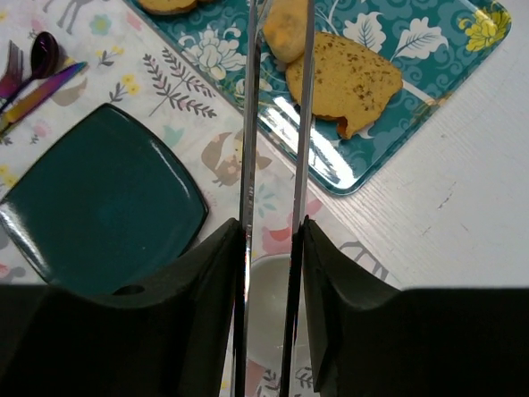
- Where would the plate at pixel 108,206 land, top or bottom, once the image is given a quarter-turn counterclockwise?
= bottom
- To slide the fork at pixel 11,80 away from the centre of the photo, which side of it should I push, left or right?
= right
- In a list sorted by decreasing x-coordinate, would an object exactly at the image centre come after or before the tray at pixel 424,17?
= after
